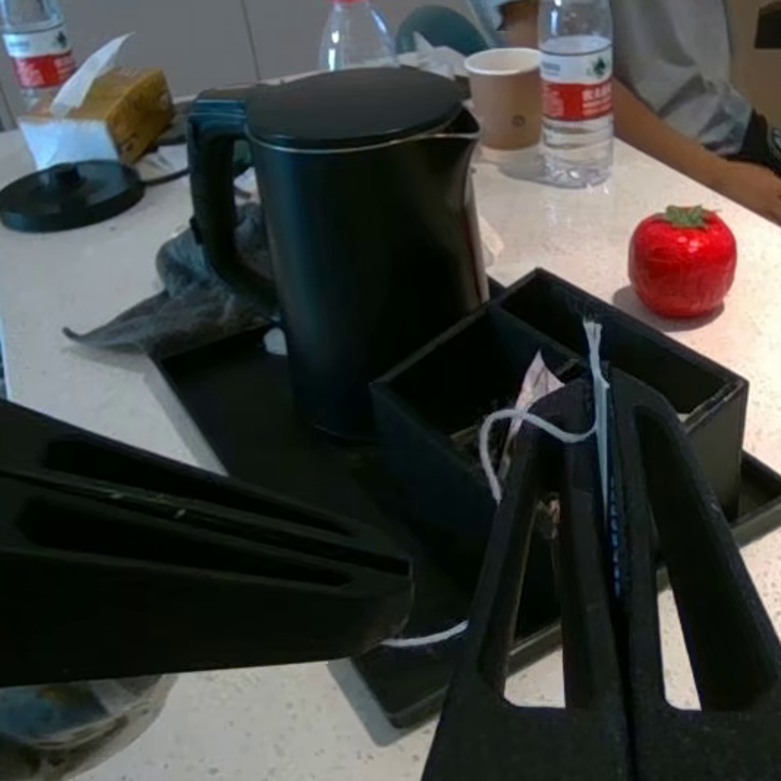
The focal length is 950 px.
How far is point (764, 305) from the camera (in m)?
0.681
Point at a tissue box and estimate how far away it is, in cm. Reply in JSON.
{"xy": [98, 120], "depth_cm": 92.1}
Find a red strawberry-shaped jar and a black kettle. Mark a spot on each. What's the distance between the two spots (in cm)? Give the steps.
Red strawberry-shaped jar: pixel (682, 261), depth ≈ 63.4 cm
Black kettle: pixel (362, 236), depth ≈ 49.3 cm
Offset across the image ≈ 19.0 cm
Depth offset = 63.4 - 49.3 = 14.1 cm
Total distance = sqrt(offset across the image^2 + depth offset^2) = sqrt(19.0^2 + 14.1^2) = 23.7 cm
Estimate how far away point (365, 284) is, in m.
0.508
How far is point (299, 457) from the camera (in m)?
0.563
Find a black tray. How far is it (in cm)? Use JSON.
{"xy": [238, 413], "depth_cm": 60.5}
